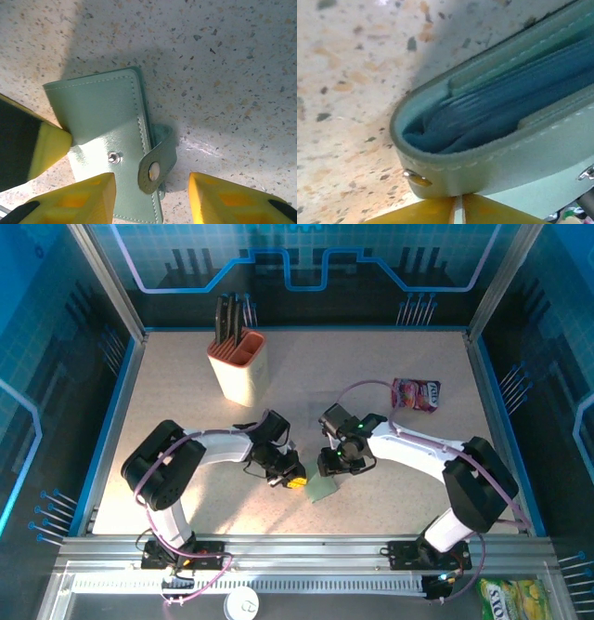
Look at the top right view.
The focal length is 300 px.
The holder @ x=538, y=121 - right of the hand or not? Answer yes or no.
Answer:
Yes.
